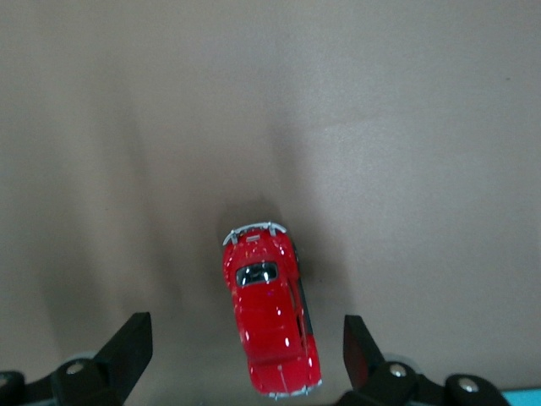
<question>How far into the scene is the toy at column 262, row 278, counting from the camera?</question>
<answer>Looks like 17.1 cm.</answer>
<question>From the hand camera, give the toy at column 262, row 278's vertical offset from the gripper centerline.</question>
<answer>Move 2.0 cm up.</answer>
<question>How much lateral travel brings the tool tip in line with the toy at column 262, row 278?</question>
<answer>0.6 cm to the right to line up with the toy at column 262, row 278.</answer>
